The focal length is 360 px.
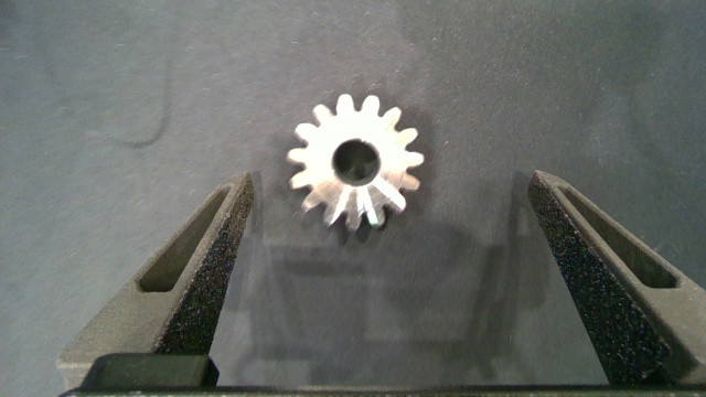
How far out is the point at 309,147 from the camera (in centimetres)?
11.2

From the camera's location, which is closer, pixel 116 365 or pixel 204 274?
pixel 116 365

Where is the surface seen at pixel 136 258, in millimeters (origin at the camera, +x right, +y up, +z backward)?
(-89, -24, -142)

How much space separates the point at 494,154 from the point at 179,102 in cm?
12.1

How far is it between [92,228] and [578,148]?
0.630 ft

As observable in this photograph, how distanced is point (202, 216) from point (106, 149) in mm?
68

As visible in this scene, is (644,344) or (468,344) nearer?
(644,344)

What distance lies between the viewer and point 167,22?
5.07 inches

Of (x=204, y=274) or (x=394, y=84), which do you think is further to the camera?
(x=394, y=84)

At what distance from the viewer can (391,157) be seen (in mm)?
112

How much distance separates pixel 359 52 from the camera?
0.428ft

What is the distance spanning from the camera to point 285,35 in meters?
0.130

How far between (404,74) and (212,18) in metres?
0.072

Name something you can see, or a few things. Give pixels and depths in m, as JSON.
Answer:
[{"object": "smaller gear", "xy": [355, 162], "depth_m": 0.122}]

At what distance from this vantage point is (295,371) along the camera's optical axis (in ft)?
0.494

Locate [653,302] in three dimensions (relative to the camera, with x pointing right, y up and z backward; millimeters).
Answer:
(60, -21, -72)

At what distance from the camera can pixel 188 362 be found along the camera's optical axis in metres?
0.063

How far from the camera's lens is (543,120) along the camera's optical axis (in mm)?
134
